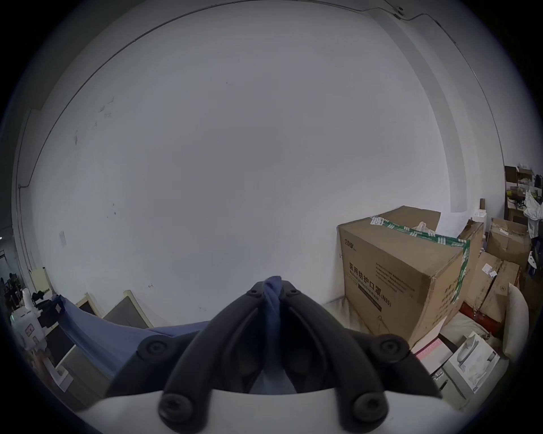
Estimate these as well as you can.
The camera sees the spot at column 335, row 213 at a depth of 0.825m.
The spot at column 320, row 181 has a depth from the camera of 0.790m.
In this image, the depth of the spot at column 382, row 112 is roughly 0.726m.
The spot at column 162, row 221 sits 0.764m from the camera.
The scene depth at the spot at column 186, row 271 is 0.818m.
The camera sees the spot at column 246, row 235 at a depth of 0.811m.
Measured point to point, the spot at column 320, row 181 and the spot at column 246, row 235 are 0.473m apart.
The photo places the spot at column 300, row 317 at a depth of 0.068m.
